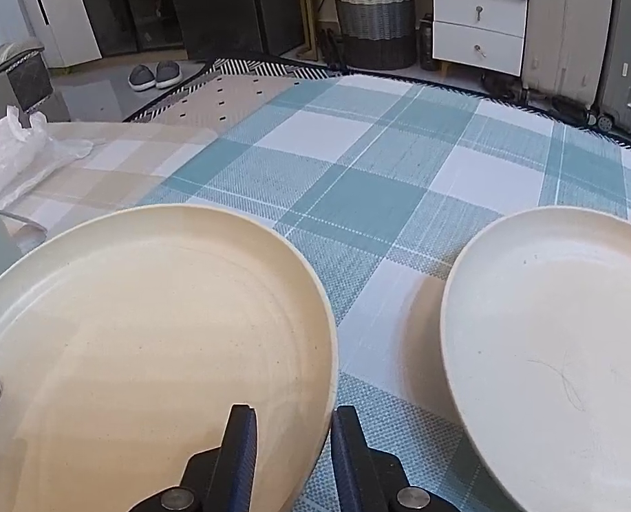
In this picture, how far from the camera is point [207, 368]? -> 158 mm.
From the camera's point of view, is point [199, 41] more than 3000 mm away? (yes/no) -> No.
Give the depth of point [541, 331] relative to the camera. -> 179 mm.
Report the depth value at point [217, 501]. -> 71 mm.
